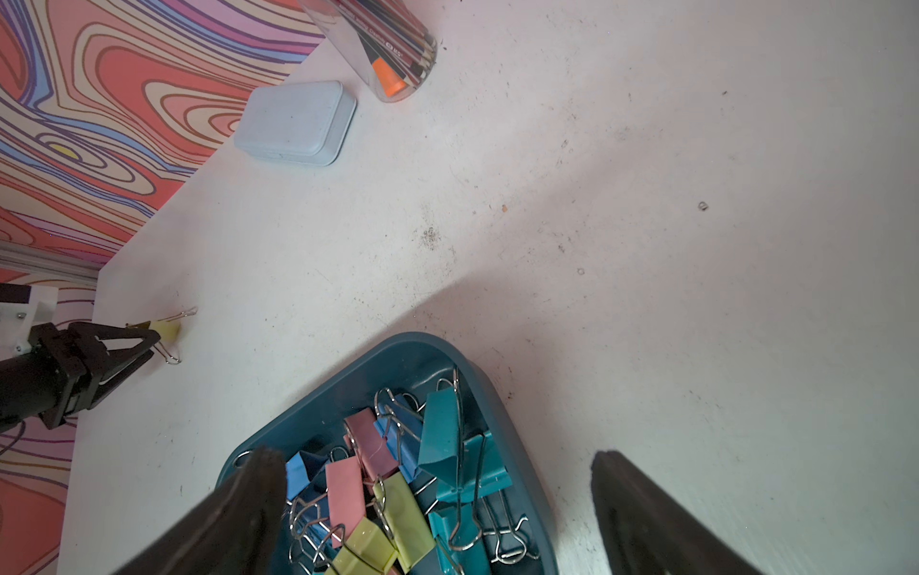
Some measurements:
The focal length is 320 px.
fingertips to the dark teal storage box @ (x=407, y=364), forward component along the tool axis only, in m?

0.123 meters

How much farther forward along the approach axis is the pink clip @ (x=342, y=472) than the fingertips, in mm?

101 millimeters

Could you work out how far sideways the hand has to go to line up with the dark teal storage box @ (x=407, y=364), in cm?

left by 3.0 centimeters

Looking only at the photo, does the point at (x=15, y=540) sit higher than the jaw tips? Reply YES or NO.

NO

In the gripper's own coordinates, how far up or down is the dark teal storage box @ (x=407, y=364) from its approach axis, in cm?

down by 6.4 centimeters

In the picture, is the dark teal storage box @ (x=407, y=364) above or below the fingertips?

above

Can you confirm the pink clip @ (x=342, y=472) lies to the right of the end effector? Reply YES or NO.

NO

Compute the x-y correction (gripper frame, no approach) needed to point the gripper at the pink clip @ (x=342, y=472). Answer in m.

left by 0.081 meters, then down by 0.143 meters

